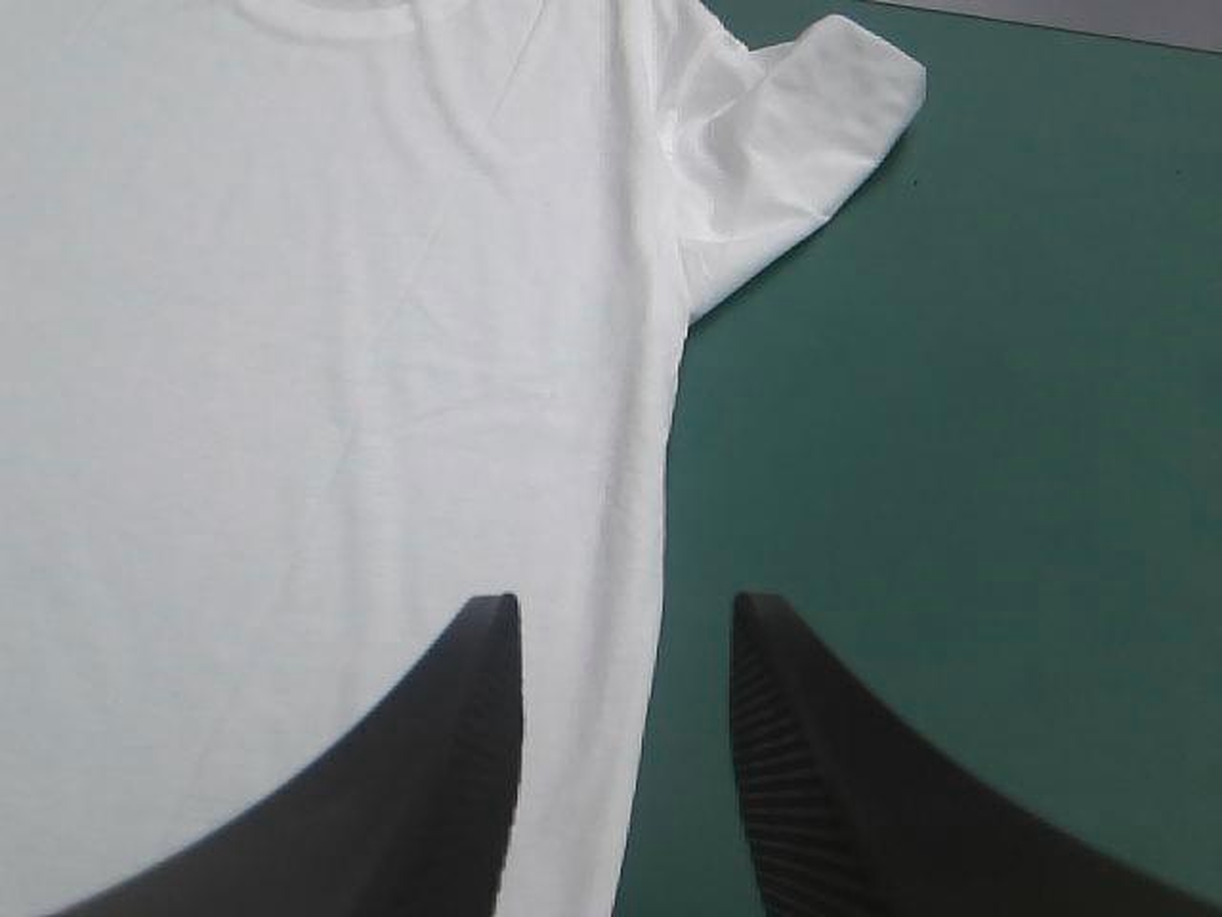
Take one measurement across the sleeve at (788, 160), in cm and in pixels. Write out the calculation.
True size ≈ 11.7 cm
Edges: (667, 160), (881, 160)
Size in pixels = 881 − 667 = 214 px
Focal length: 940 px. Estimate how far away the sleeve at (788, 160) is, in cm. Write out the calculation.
Distance from the camera = focal length × true size / size in pixels = 940 × 11.7 / 214 = 51.4 cm
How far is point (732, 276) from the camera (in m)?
0.478
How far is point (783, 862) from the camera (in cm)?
9.2
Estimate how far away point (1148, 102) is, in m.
0.545
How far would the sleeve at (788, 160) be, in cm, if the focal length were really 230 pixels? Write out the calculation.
Distance from the camera = focal length × true size / size in pixels = 230 × 11.7 / 214 = 12.6 cm
